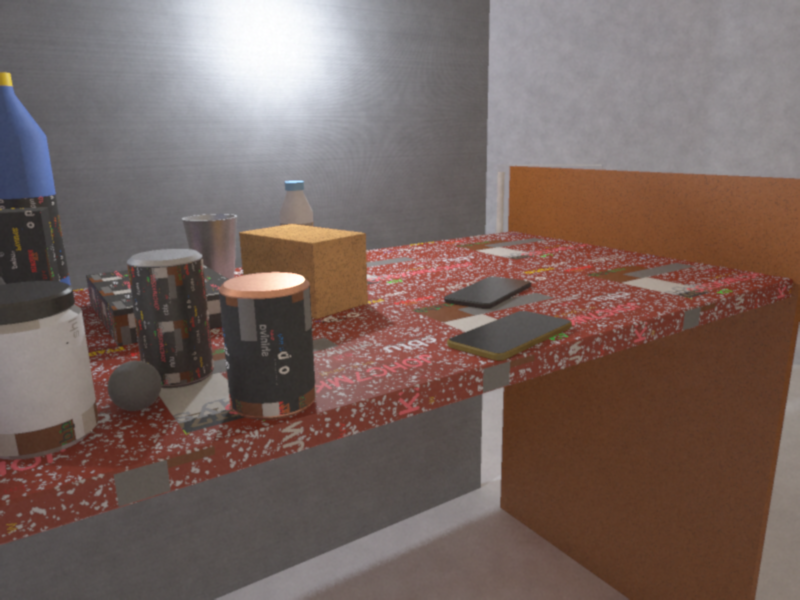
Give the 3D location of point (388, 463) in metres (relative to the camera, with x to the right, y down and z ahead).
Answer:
(-0.029, 0.411, 1.535)

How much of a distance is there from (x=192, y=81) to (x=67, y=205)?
12.05 inches

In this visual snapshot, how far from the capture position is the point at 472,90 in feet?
4.71

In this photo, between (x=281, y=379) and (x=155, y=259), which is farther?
(x=155, y=259)

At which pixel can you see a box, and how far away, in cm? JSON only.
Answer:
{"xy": [313, 260], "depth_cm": 76.0}

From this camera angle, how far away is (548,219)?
1340 millimetres

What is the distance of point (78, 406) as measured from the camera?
465mm

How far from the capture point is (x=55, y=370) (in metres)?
0.45

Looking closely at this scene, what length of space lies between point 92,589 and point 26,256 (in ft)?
2.81

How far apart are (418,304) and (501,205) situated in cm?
180.9

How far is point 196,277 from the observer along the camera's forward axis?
1.847ft

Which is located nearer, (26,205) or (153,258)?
(153,258)

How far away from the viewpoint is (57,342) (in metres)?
0.44

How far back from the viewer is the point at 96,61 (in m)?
1.01

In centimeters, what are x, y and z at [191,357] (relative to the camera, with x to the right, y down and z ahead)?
(-19.5, 5.4, 57.0)

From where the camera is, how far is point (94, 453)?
17.98 inches

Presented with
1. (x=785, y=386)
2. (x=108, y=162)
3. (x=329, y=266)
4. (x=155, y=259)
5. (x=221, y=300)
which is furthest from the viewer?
(x=108, y=162)

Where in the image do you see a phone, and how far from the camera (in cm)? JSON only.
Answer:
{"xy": [487, 292], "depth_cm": 86.2}

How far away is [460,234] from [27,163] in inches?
37.65
